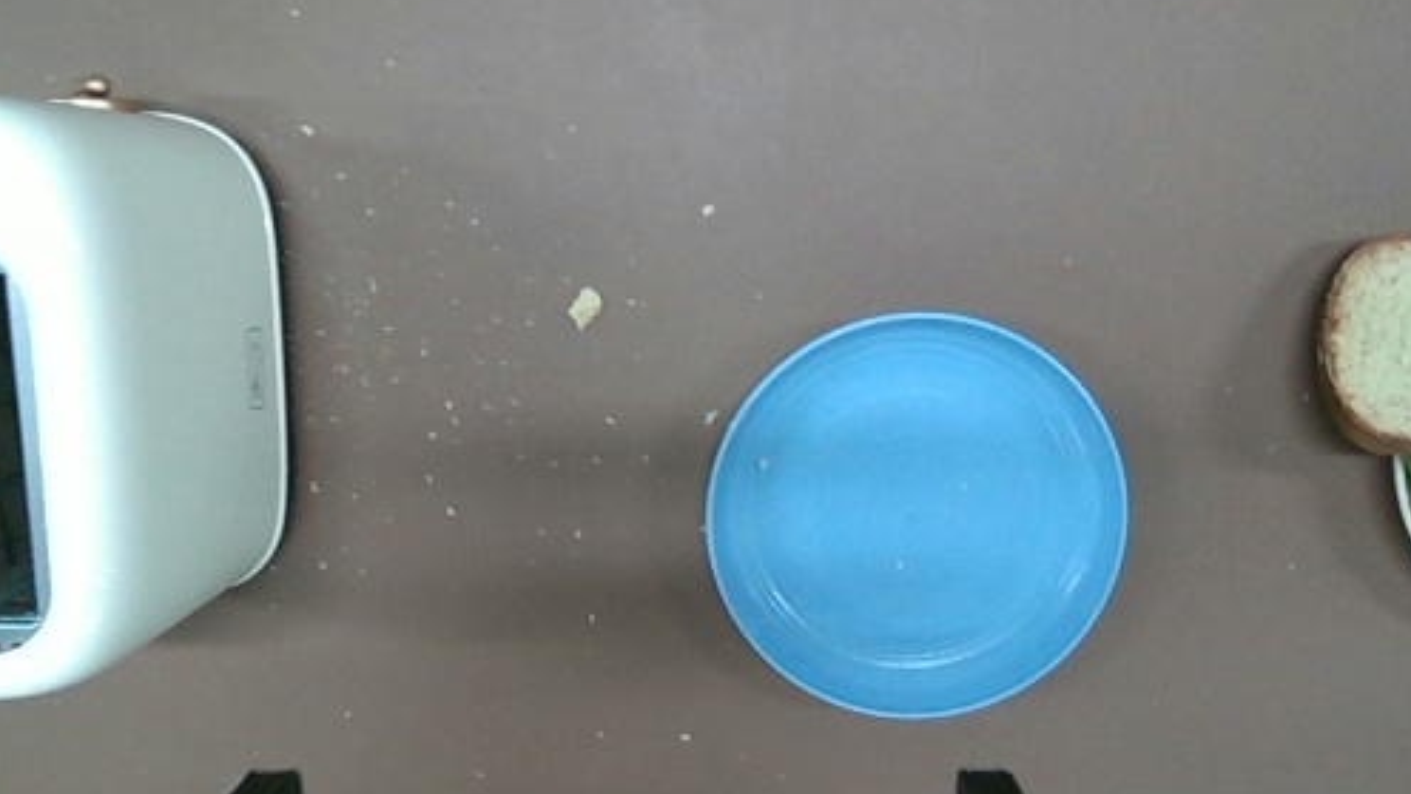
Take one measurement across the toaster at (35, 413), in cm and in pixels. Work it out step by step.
Real size ≈ 21.4 cm
Endpoints: (35, 101), (35, 692)
Size in pixels = 692 − 101 = 591 px
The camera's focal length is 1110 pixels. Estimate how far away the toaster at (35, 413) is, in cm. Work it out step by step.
Distance from the camera = focal length × real size ÷ size in pixels = 1110 × 21.4 ÷ 591 = 40.2 cm
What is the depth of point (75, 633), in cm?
39.7
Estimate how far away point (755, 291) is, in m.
0.531
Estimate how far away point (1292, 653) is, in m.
0.550
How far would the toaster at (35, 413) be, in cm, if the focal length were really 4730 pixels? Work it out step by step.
Distance from the camera = focal length × real size ÷ size in pixels = 4730 × 21.4 ÷ 591 = 171.3 cm
